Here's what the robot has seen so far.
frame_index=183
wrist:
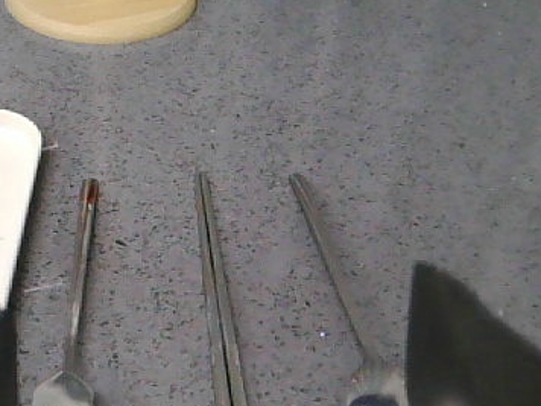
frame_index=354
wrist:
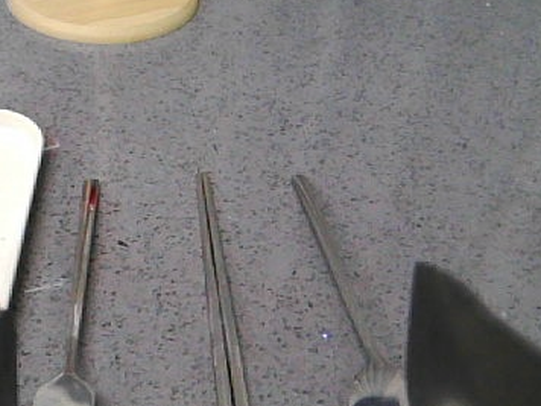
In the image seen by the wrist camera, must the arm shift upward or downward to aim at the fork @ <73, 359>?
Down.
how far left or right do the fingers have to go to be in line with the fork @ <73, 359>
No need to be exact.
Left by 6 cm.
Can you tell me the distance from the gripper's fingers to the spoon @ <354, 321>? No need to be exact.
25 cm.
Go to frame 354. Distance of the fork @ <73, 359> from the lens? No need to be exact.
33 cm.
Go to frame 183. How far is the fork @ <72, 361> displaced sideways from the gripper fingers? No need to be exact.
Left by 6 cm.
